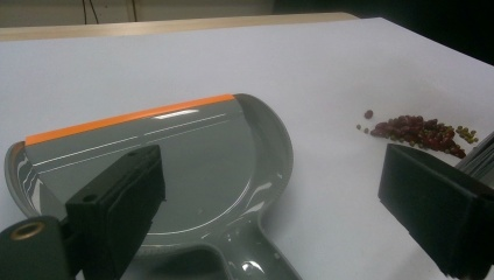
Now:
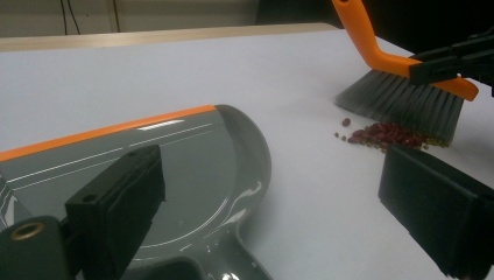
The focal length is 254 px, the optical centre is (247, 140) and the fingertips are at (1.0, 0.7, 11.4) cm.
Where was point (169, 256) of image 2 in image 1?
[190, 244]
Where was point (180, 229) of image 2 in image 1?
[199, 217]
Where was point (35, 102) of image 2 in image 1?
[57, 88]
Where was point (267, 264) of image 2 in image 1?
[289, 255]
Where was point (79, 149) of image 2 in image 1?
[97, 137]
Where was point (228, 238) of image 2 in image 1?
[250, 228]
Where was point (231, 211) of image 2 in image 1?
[251, 202]
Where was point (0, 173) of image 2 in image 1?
[27, 156]
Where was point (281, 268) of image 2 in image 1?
[303, 260]
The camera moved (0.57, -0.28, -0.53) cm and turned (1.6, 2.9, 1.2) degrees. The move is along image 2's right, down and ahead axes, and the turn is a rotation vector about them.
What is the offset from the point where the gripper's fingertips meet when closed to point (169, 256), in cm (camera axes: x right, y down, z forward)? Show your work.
In image 1: (190, 244)
Lens distortion: small
Corrected for the turn = (190, 244) rotated by (-1.6, -2.9, -1.2) degrees = (178, 255)
Shift in x = 178 - 169 = 9 px, too small to triangulate
Depth by eye ≈ 14.8 cm
Right of the camera = (x - centre x) * depth / focal length = (169 - 247) * 14.8 / 254 = -4.5 cm
Down from the camera = (y - centre y) * depth / focal length = (256 - 140) * 14.8 / 254 = 6.8 cm
Offset = (right, down, depth) - fingertips = (-4.5, 6.8, 14.8) - (1.0, 0.7, 11.4) = (-5.5, 6.1, 3.4) cm
Between the fingers? no
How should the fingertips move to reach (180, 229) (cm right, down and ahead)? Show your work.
In image 1: (199, 217)
Lens distortion: small
Corrected for the turn = (199, 217) rotated by (-1.6, -2.9, -1.2) degrees = (187, 227)
Shift in x = 187 - 180 = 7 px, too small to triangulate
Depth by eye ≈ 16.7 cm
Right of the camera = (x - centre x) * depth / focal length = (180 - 247) * 16.7 / 254 = -4.4 cm
Down from the camera = (y - centre y) * depth / focal length = (229 - 140) * 16.7 / 254 = 5.9 cm
Offset = (right, down, depth) - fingertips = (-4.4, 5.9, 16.7) - (1.0, 0.7, 11.4) = (-5.4, 5.2, 5.3) cm
Between the fingers? no
